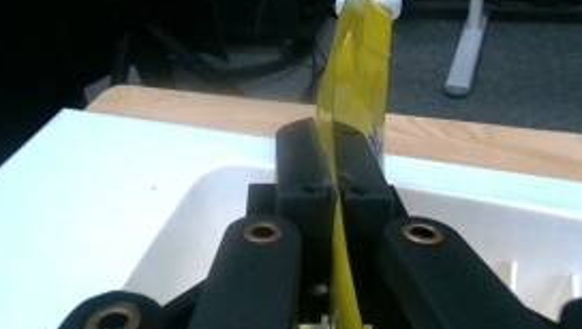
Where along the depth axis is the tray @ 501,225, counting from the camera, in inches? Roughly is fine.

The tray @ 501,225 sits about 9 in away.

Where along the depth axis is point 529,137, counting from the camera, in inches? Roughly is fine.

Point 529,137 sits about 16 in away.

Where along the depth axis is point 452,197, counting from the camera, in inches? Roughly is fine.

Point 452,197 sits about 9 in away.

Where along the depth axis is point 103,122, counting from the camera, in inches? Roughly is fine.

Point 103,122 sits about 19 in away.

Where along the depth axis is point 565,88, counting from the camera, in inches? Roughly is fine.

Point 565,88 sits about 58 in away.

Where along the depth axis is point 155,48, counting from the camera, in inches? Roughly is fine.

Point 155,48 sits about 55 in away.

